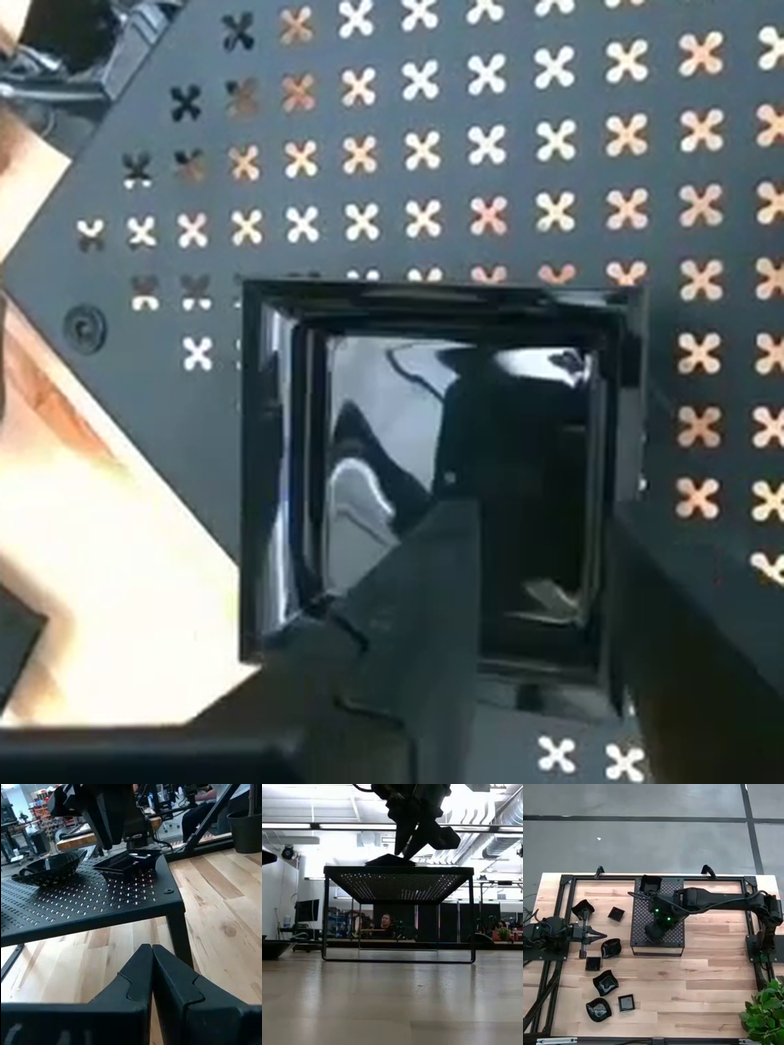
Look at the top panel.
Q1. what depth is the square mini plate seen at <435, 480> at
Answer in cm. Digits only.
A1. 14.6

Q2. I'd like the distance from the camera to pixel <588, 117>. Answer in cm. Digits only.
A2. 13.5

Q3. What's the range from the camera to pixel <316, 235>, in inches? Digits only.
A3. 6.1

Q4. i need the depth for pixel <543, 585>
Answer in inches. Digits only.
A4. 5.5

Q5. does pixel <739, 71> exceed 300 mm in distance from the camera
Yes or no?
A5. No

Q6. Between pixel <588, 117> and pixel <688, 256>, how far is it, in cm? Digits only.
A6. 2.7

